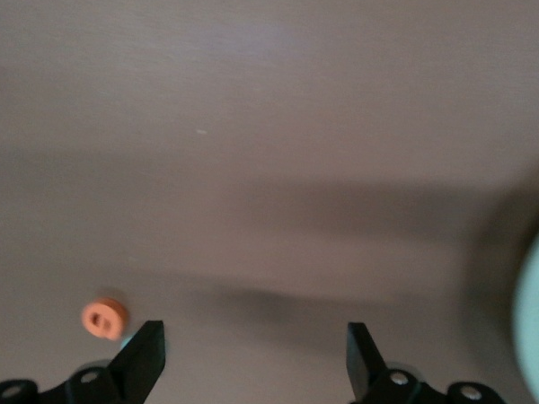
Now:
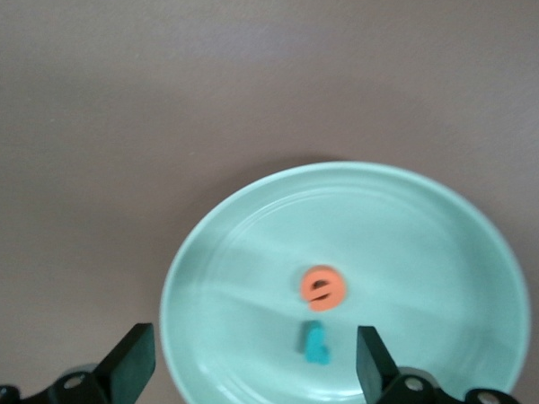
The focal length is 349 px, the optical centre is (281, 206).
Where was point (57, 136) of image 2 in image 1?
[348, 166]
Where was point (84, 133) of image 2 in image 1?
[378, 156]
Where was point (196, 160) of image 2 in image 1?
[505, 155]
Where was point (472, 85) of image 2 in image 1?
out of view
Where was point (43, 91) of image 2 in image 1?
[331, 124]
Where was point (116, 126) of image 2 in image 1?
[413, 140]
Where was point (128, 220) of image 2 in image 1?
[432, 236]
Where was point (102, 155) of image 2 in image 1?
[400, 175]
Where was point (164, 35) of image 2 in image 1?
[461, 34]
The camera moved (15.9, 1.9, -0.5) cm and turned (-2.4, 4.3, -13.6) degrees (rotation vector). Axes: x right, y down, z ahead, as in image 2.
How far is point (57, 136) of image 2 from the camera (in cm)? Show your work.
Same point in image 1: (348, 166)
Lens distortion: small
Corrected for the turn = (348, 166) rotated by (2.4, -4.3, 13.6) degrees = (331, 166)
Disparity in x = 331 − 57 = 274 px
Pixels from centre = 331 − 281 = 50 px
Depth = (focal length × move right − pixels from centre × move ahead) ÷ disparity = (349 × 15.9 − 50 × (-0.5)) ÷ 274 = (5549.1 − (-25)) ÷ 274 = 5574.1 ÷ 274 = 20.3 cm
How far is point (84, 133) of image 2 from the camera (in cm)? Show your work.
Same point in image 1: (378, 156)
Lens distortion: small
Corrected for the turn = (378, 156) rotated by (2.4, -4.3, 13.6) degrees = (362, 163)
Disparity in x = 362 − 84 = 278 px
Pixels from centre = 362 − 281 = 81 px
Depth = (focal length × move right − pixels from centre × move ahead) ÷ disparity = (349 × 15.9 − 81 × (-0.5)) ÷ 278 = (5549.1 − (-40.5)) ÷ 278 = 5589.6 ÷ 278 = 20.1 cm
